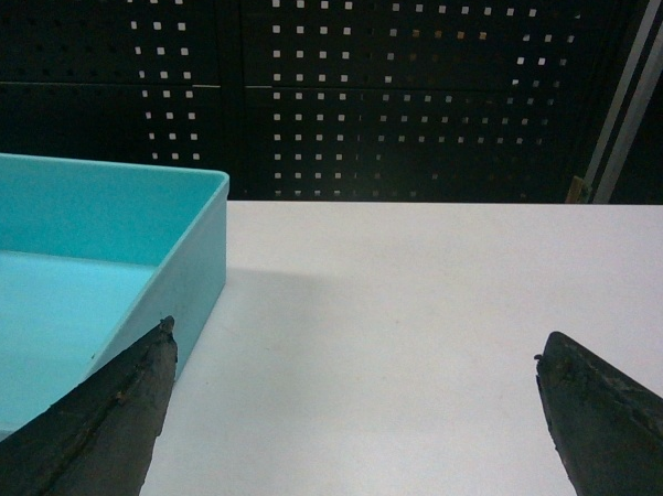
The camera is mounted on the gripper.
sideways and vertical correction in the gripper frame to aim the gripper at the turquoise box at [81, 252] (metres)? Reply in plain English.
To center the turquoise box at [81, 252] on the tool axis, the gripper moves 0.234 meters to the left and 0.145 meters down.
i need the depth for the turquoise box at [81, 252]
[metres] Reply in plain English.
The camera is 0.410 meters from the turquoise box at [81, 252].
